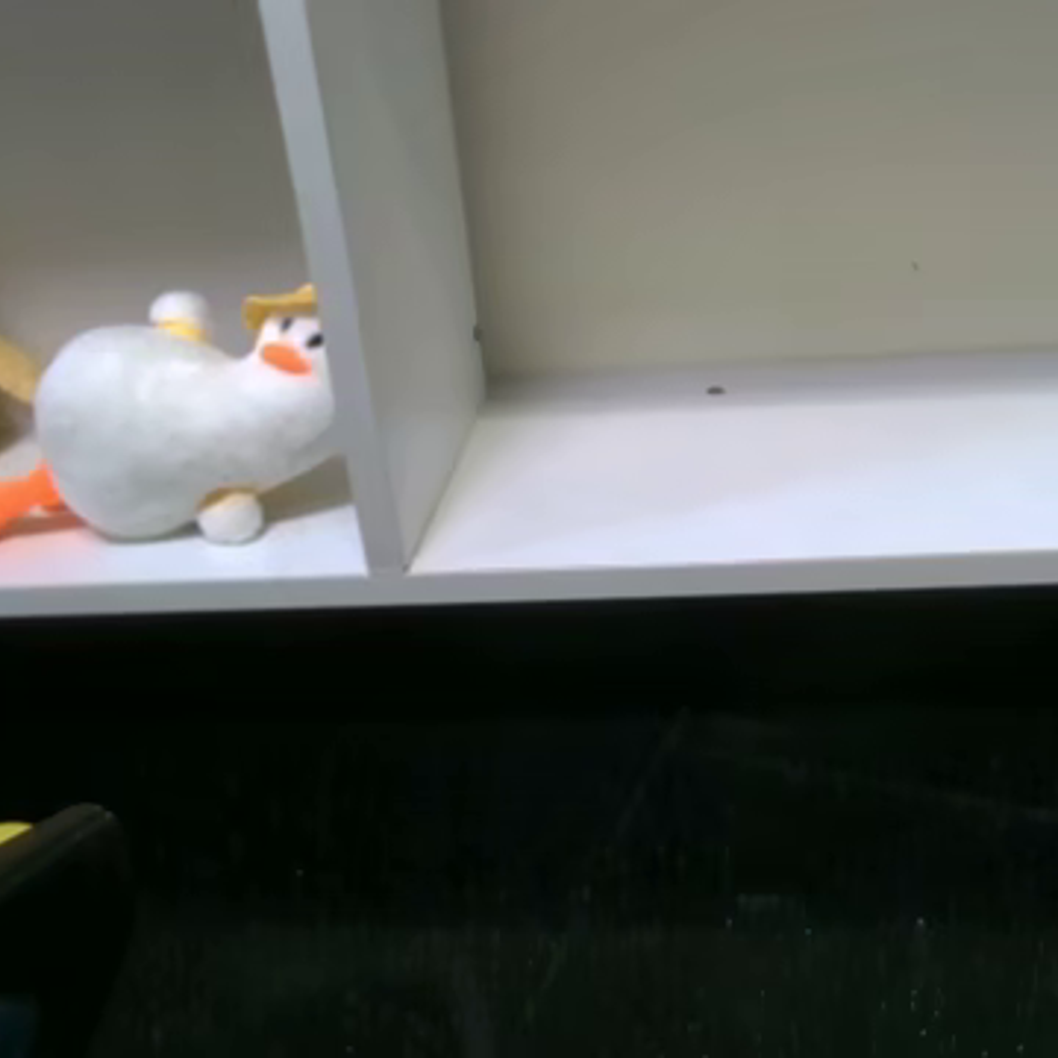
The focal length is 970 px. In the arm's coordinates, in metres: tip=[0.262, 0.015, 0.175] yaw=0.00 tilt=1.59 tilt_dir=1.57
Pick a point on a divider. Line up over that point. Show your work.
Divider: pixel (374, 280)
Going straight down, the gripper lands: below the picture
Offset right in the picture ≈ -0.069 m
Offset up in the picture ≈ 0.223 m
Picture right, in the arm's axes = (cos(yaw), sin(yaw)) = (cos(0.00), sin(0.00)) = (1.000, 0.000)
Picture up, in the arm's axes = (-sin(yaw), cos(yaw)) = (0.000, 1.000)
Move = offset right * picture right + offset up * picture up = -0.069 * (1.000, 0.000) + 0.223 * (0.000, 1.000) = (-0.069, 0.223) m
New position = tip + move = (0.262, 0.015) + (-0.069, 0.223) = (0.193, 0.238) m
Length of the move = sqrt((-0.069)^2 + 0.223^2) = 0.233 m
Already lined up (within 0.02 m)? 0.233 >= 0.02, so no
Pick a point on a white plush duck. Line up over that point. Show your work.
White plush duck: pixel (183, 427)
Going straight down, the gripper lands: below the picture
Offset right in the picture ≈ -0.147 m
Offset up in the picture ≈ 0.233 m
Picture right, in the arm's axes = (cos(yaw), sin(yaw)) = (cos(0.00), sin(0.00)) = (1.000, 0.000)
Picture up, in the arm's axes = (-sin(yaw), cos(yaw)) = (0.000, 1.000)
Move = offset right * picture right + offset up * picture up = -0.147 * (1.000, 0.000) + 0.233 * (0.000, 1.000) = (-0.147, 0.233) m
New position = tip + move = (0.262, 0.015) + (-0.147, 0.233) = (0.115, 0.248) m
Length of the move = sqrt((-0.147)^2 + 0.233^2) = 0.275 m
Already lined up (within 0.02 m)? 0.275 >= 0.02, so no
